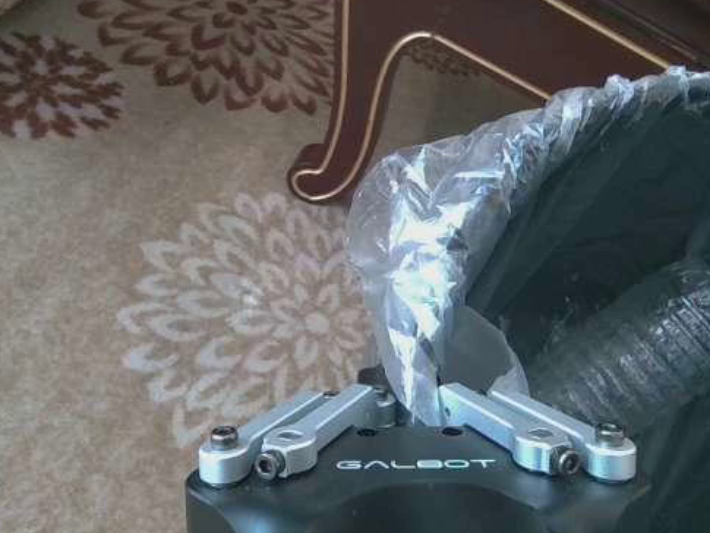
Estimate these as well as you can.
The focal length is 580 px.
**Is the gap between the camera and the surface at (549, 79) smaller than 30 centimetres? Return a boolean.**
false

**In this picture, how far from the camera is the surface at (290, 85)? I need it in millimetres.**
998 millimetres

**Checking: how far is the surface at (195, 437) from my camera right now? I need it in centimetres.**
59.5 centimetres

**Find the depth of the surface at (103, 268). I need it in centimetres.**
66.8 centimetres

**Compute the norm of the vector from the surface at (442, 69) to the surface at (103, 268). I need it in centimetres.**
85.3 centimetres

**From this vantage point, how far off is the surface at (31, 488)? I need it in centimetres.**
52.0 centimetres

